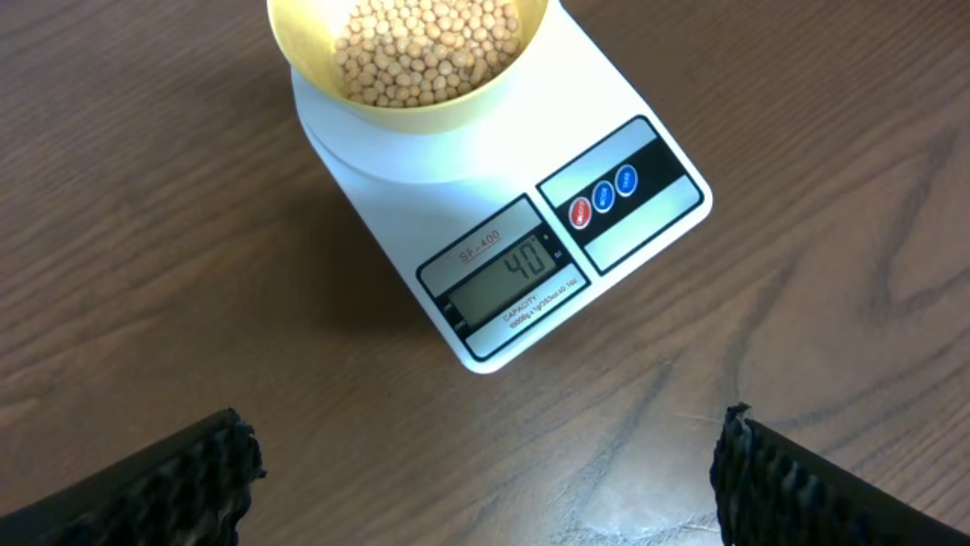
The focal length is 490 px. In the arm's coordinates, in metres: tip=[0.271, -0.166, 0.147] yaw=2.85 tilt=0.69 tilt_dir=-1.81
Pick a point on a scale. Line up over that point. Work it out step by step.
Scale: at (517, 207)
Spot straight below the gripper: (501, 413)
Error right in the picture ~ 0.008 m
Error up in the picture ~ 0.098 m
Picture right, in the arm's axes = (cos(yaw), sin(yaw)) = (cos(2.85), sin(2.85)) = (-0.958, 0.287)
Picture up, in the arm's axes = (-sin(yaw), cos(yaw)) = (-0.287, -0.958)
Move = error right * picture right + error up * picture up = 0.008 * (-0.958, 0.287) + 0.098 * (-0.287, -0.958) = (-0.036, -0.092) m
Target = tip + move = (0.271, -0.166) + (-0.036, -0.092) = (0.235, -0.258) m
Distance to move = sqrt((-0.036)**2 + (-0.092)**2) = 0.099 m
Already lined up (within 0.02 m)? 0.099 >= 0.02, so no
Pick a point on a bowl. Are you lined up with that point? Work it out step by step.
Bowl: at (308, 21)
Spot straight below the gripper: (501, 413)
Error right in the picture ~ -0.082 m
Error up in the picture ~ 0.165 m
Picture right, in the arm's axes = (cos(yaw), sin(yaw)) = (cos(2.85), sin(2.85)) = (-0.958, 0.287)
Picture up, in the arm's axes = (-sin(yaw), cos(yaw)) = (-0.287, -0.958)
Move = error right * picture right + error up * picture up = -0.082 * (-0.958, 0.287) + 0.165 * (-0.287, -0.958) = (0.031, -0.182) m
Target = tip + move = (0.271, -0.166) + (0.031, -0.182) = (0.302, -0.348) m
Distance to move = sqrt(0.031**2 + (-0.182)**2) = 0.185 m
Lined up (within 0.02 m)? 0.185 >= 0.02, so no
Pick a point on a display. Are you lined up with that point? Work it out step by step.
Display: at (523, 266)
Spot straight below the gripper: (501, 413)
Error right in the picture ~ 0.011 m
Error up in the picture ~ 0.070 m
Picture right, in the arm's axes = (cos(yaw), sin(yaw)) = (cos(2.85), sin(2.85)) = (-0.958, 0.287)
Picture up, in the arm's axes = (-sin(yaw), cos(yaw)) = (-0.287, -0.958)
Move = error right * picture right + error up * picture up = 0.011 * (-0.958, 0.287) + 0.070 * (-0.287, -0.958) = (-0.031, -0.064) m
Target = tip + move = (0.271, -0.166) + (-0.031, -0.064) = (0.240, -0.230) m
Distance to move = sqrt((-0.031)**2 + (-0.064)**2) = 0.071 m
Lined up (within 0.02 m)? 0.071 >= 0.02, so no
